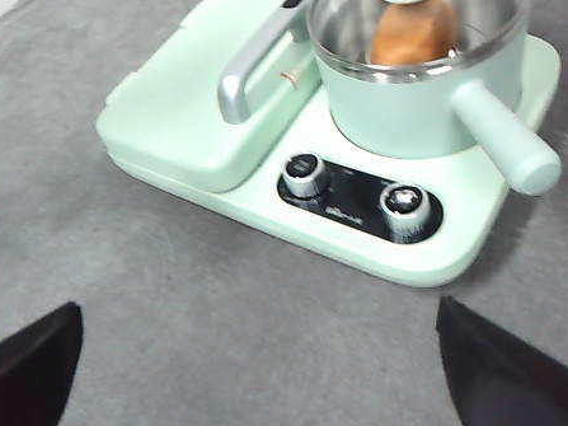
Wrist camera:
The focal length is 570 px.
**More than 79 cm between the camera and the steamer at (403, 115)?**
No.

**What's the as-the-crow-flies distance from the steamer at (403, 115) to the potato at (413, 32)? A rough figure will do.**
Roughly 6 cm.

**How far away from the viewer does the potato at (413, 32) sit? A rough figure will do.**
Roughly 41 cm.

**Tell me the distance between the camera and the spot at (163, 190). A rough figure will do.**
Roughly 54 cm.

